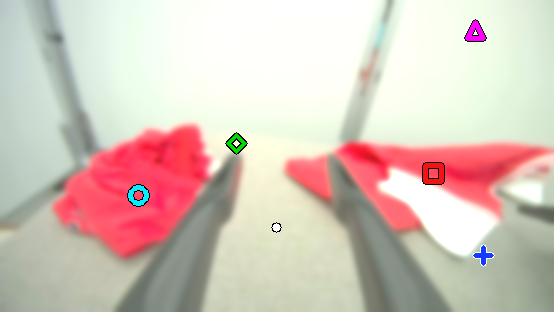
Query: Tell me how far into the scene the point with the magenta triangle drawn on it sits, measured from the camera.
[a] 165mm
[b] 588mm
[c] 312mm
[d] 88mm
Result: b
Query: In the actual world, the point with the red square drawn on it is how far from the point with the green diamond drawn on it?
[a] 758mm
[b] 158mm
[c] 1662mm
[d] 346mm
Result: d
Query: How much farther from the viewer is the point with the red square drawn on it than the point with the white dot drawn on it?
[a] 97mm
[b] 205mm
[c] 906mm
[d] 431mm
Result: a
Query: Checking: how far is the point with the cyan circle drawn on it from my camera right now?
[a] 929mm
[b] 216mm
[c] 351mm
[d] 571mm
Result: b
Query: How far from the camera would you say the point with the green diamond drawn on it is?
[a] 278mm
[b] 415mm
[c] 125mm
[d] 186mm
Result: b
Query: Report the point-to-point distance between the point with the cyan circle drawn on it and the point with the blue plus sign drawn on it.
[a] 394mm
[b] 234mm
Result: a
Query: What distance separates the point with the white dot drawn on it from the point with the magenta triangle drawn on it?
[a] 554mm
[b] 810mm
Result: b
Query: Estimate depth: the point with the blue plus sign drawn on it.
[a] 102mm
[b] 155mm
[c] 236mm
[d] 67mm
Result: c
